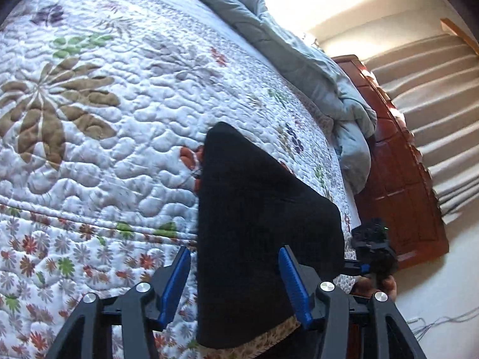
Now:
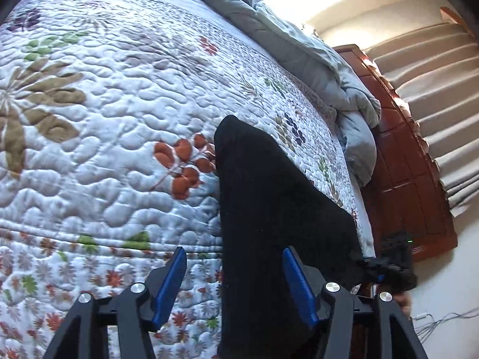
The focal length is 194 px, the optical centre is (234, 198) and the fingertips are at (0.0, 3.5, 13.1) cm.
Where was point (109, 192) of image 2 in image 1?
[144, 186]
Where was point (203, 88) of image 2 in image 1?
[217, 99]
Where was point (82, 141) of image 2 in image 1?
[120, 141]
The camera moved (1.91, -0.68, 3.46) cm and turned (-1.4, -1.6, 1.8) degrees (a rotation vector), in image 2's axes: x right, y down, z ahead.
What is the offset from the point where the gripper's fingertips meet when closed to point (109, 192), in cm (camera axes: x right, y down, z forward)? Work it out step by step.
Same point in image 1: (144, 186)
Lens distortion: too large to triangulate
Depth by eye ~ 12.4 cm
Right of the camera ~ -9.4 cm
Down from the camera ~ -0.5 cm
From the fingertips = (right, down, depth) - fingertips = (-9.4, -0.5, 12.4) - (0.0, 3.5, 13.1) = (-9.4, -4.0, -0.7) cm
Would the fingertips close on that exact spot? no
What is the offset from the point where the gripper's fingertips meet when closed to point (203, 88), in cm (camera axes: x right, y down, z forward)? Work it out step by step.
Same point in image 1: (217, 99)
Lens distortion: too large to triangulate
Depth by eye ~ 24.1 cm
Right of the camera ~ -4.4 cm
Down from the camera ~ -15.6 cm
From the fingertips = (right, down, depth) - fingertips = (-4.4, -15.6, 24.1) - (0.0, 3.5, 13.1) = (-4.4, -19.1, 11.0) cm
Would the fingertips close on that exact spot? no
